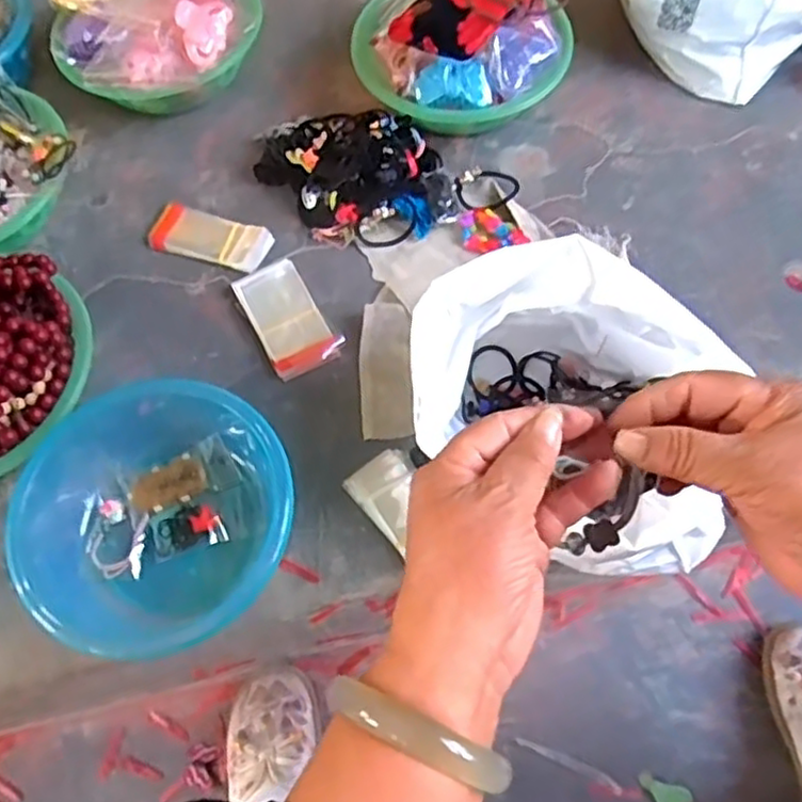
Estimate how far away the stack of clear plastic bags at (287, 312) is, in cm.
72.5
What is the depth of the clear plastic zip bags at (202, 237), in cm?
77.4
